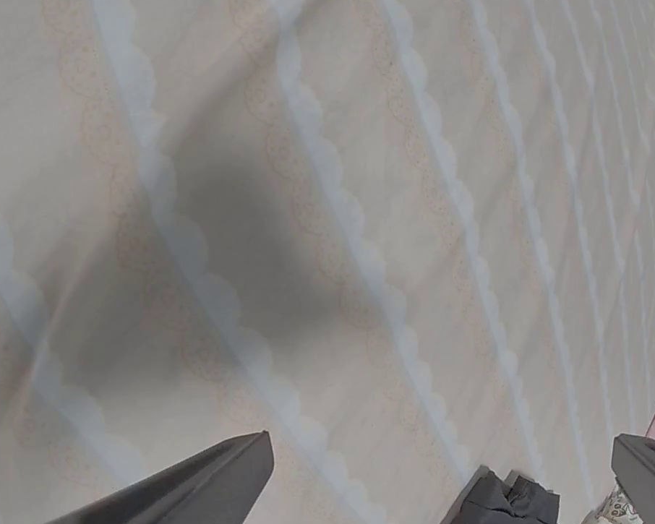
Input: I want to know how far point (309, 475) is from the camera.
Output: 7.6 inches
Input: Please tell me the depth of point (427, 488) as seen from the camera.
Output: 9.3 inches
Input: how far away is point (564, 444) from the camera in this shot
Output: 13.1 inches
Input: What is the true 3D distance from point (307, 339) to point (283, 162)?
Output: 3.3 inches
Input: Is point (283, 162) more distant from the camera than 14 inches? Reply YES or NO.
Output: NO
Input: Does point (307, 339) or point (606, 196) sit farther from the camera?
Output: point (606, 196)
Input: distance camera point (387, 108)
Output: 7.7 inches
